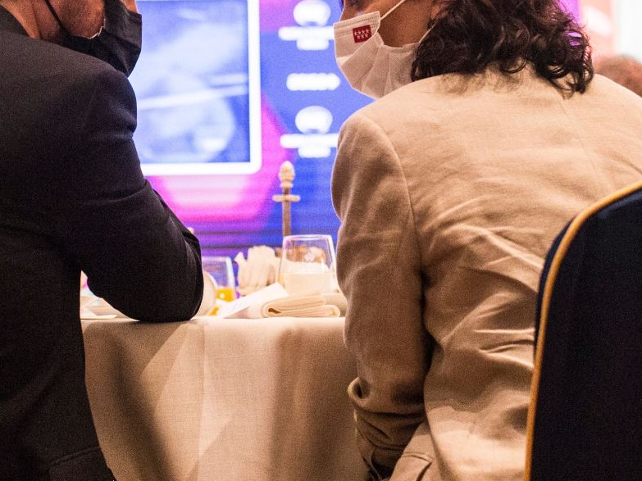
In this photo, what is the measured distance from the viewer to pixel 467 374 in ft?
3.81

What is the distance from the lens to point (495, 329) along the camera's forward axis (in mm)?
1158

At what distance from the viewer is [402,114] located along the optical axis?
1218 millimetres

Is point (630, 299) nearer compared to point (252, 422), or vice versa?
point (630, 299)

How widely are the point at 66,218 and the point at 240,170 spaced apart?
137 inches

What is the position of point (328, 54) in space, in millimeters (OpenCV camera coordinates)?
(27, -724, 4687)

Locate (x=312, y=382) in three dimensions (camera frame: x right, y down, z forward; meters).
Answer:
(-0.01, 0.17, 1.41)

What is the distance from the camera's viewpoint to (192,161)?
464cm

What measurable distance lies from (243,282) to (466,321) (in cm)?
73

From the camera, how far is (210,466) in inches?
53.0

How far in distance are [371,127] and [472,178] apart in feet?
0.37

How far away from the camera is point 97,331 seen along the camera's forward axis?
1376mm

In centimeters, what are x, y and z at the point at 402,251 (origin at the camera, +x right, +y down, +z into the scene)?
(8, 1, 119)

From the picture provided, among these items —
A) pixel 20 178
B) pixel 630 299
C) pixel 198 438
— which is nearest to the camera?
pixel 630 299

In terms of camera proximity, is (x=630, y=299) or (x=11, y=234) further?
(x=11, y=234)

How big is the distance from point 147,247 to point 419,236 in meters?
0.29

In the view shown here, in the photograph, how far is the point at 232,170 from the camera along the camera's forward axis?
466 centimetres

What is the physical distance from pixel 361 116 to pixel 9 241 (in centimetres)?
38

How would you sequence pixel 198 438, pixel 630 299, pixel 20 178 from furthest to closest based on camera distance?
pixel 198 438
pixel 20 178
pixel 630 299

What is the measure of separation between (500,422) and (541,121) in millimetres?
314

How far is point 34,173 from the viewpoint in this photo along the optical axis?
3.76ft

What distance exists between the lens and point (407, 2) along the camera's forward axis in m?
1.46
